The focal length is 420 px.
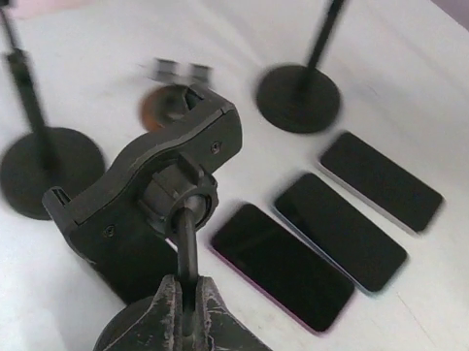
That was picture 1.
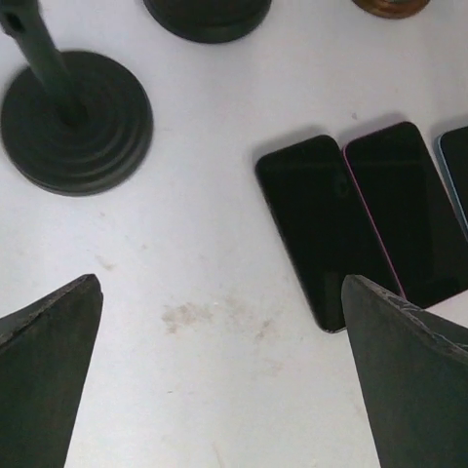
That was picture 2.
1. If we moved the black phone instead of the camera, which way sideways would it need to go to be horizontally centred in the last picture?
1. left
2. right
1.
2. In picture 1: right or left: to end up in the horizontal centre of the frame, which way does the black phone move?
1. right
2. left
2.
